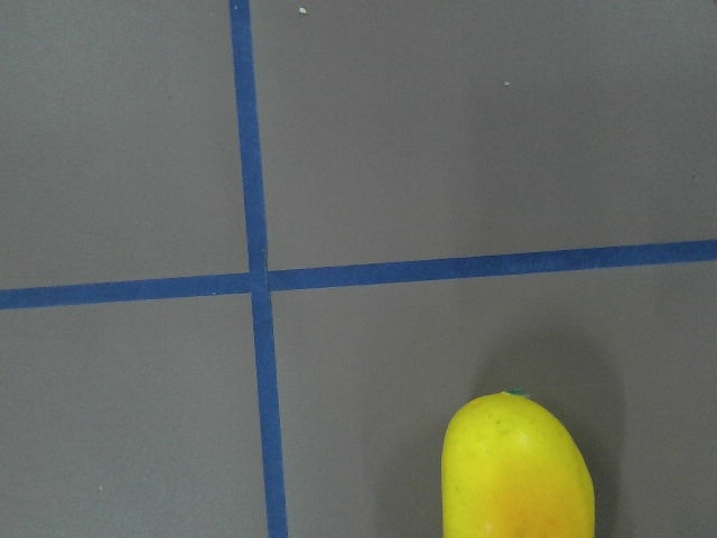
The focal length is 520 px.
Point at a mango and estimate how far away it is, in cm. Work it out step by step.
Location: (517, 481)
Edges: (441, 464), (585, 464)
Span in pixels = 585 − 441 = 144 px
True span ≈ 5.7 cm
Depth = focal length × true span ÷ span in pixels = 520 × 5.7 ÷ 144 = 20.6 cm
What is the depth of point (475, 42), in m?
0.25
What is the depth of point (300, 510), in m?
0.26
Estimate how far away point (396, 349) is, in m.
0.26
